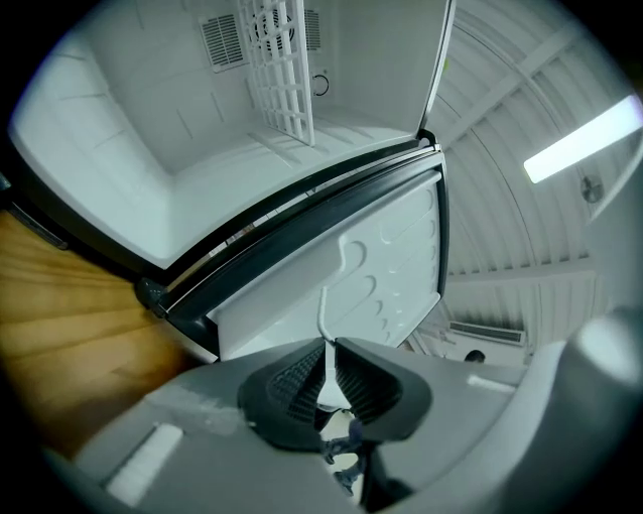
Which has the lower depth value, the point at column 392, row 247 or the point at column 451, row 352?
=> point at column 392, row 247
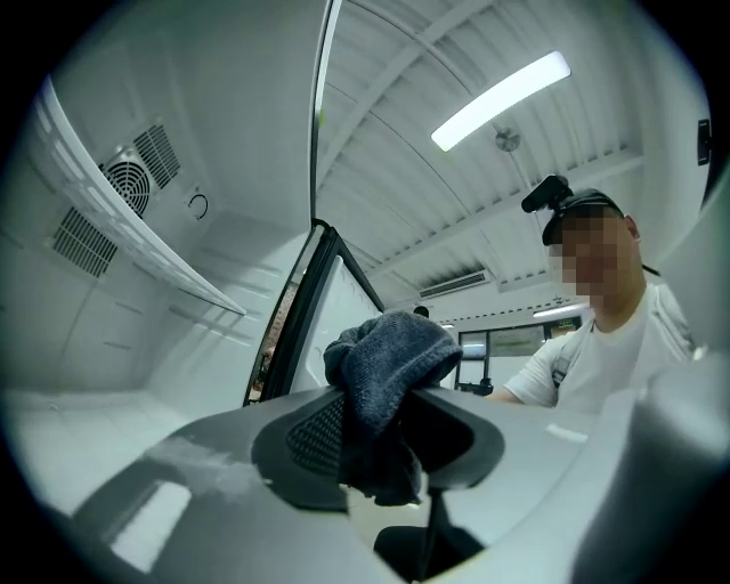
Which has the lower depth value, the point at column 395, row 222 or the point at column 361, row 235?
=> point at column 395, row 222
